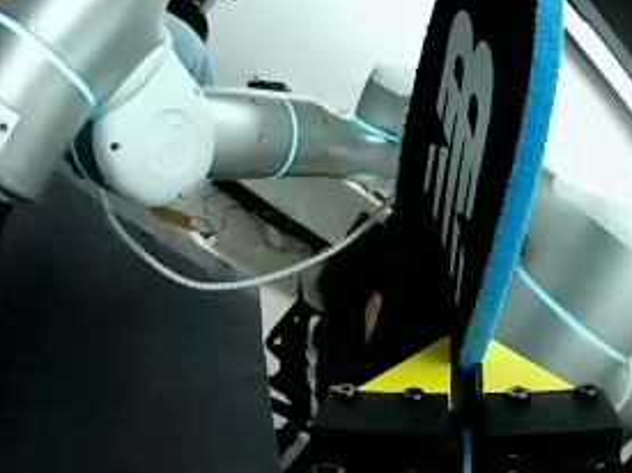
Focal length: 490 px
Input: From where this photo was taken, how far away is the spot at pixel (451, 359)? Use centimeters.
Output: 10.3 centimeters
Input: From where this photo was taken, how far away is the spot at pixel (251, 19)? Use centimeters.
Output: 282.6 centimeters
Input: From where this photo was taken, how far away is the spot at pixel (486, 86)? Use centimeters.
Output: 9.5 centimeters
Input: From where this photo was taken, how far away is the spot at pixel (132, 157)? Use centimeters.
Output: 28.3 centimeters
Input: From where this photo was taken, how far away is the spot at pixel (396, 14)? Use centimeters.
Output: 290.8 centimeters
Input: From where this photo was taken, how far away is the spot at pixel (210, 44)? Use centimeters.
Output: 286.5 centimeters
